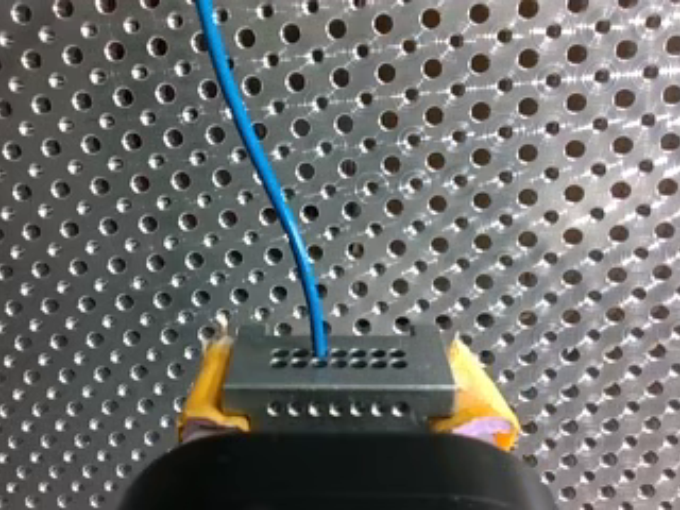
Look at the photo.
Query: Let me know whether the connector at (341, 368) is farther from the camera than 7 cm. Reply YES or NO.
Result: YES
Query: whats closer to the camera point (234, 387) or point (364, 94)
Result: Point (234, 387)
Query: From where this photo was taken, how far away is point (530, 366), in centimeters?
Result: About 31.8 cm
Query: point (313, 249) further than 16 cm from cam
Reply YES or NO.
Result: YES
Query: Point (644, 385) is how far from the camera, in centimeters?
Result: About 31.6 cm
